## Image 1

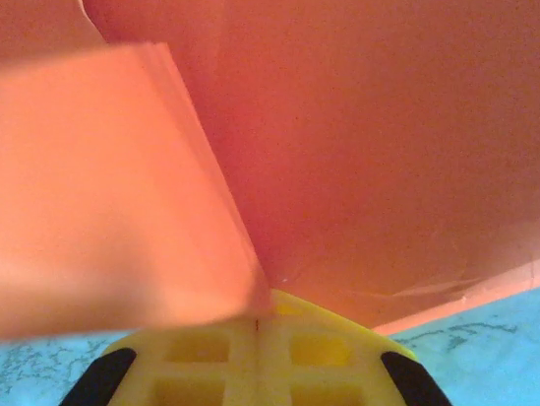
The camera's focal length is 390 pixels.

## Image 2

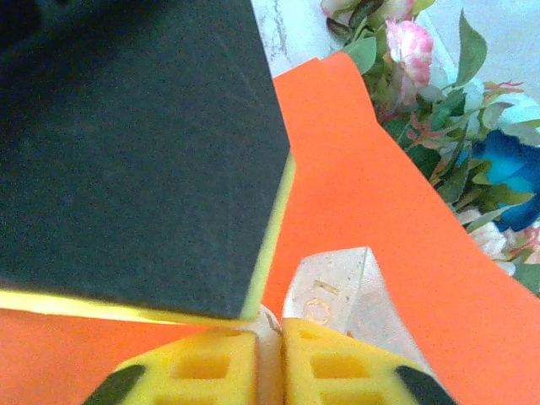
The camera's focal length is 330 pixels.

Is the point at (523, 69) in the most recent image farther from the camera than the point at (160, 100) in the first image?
yes
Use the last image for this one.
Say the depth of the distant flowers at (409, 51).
23.3 centimeters
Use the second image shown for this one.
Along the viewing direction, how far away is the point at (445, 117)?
23.6 centimeters
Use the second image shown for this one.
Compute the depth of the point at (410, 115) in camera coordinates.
24.2 centimeters
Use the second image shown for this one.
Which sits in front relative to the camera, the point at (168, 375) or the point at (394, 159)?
the point at (168, 375)
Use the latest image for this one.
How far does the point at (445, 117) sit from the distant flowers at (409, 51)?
5.4 centimeters
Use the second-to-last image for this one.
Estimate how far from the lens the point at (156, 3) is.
8.7 centimeters
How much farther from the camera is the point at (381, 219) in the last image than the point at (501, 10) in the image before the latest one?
9.7 centimeters
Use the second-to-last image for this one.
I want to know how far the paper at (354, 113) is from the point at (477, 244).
3.9 centimeters
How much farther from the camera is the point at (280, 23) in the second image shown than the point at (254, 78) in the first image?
18.0 centimeters
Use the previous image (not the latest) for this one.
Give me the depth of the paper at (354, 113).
8.5 centimeters
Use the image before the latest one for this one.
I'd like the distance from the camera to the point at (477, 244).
8.5 centimeters
